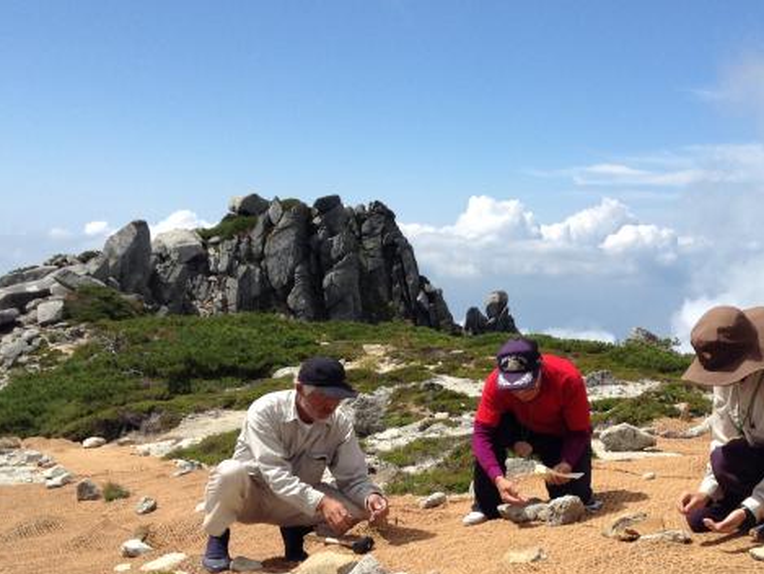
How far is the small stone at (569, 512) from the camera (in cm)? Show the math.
Endpoints: (547, 512), (586, 512)
True size ≈ 38.3 cm
Size in the image = 586 − 547 = 39 px
Focal length ≈ 880 px
Depth = focal length × true size / size in the image = 880 × 38.3 / 39 = 864.2 cm
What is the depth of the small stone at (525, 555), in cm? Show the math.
Endpoints: (506, 559), (544, 552)
True size ≈ 32.2 cm
Size in the image = √((544 − 506)² + (559 − 552)²) = 39 px
Depth = focal length × true size / size in the image = 880 × 32.2 / 39 = 726.6 cm
